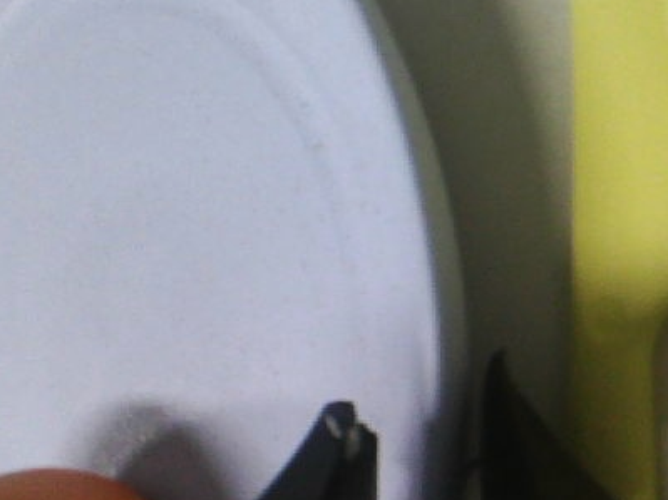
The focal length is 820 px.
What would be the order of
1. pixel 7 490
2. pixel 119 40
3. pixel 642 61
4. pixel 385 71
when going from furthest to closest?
pixel 119 40 → pixel 7 490 → pixel 385 71 → pixel 642 61

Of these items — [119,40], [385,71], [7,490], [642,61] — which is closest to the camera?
[642,61]

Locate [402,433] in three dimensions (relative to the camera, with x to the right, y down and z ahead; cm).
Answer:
(1.0, 2.6, 11.7)

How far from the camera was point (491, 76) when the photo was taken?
13.0 cm

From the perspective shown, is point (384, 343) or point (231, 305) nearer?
point (384, 343)

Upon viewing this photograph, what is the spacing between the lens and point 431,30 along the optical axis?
0.453 feet

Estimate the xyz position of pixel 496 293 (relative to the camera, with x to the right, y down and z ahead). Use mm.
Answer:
(26, 7, 131)

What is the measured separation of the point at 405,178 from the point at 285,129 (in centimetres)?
3.8

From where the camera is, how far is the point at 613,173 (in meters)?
0.113

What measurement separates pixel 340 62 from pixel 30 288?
11.3cm

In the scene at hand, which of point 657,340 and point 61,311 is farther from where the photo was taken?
point 61,311

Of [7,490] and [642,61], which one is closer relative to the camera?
[642,61]

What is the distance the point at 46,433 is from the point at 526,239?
139 mm

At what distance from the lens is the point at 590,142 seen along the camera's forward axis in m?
0.116

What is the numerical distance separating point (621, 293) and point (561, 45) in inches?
1.52

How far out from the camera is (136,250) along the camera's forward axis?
0.186 m

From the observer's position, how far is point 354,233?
144mm

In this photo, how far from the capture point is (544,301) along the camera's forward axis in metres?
0.125

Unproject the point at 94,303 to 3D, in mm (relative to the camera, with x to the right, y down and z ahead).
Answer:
(-55, 12, 197)

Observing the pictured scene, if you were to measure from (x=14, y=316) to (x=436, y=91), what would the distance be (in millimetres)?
135

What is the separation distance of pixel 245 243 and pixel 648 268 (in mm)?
81

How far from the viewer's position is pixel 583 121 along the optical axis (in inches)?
4.58

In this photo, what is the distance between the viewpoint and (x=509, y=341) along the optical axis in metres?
0.129
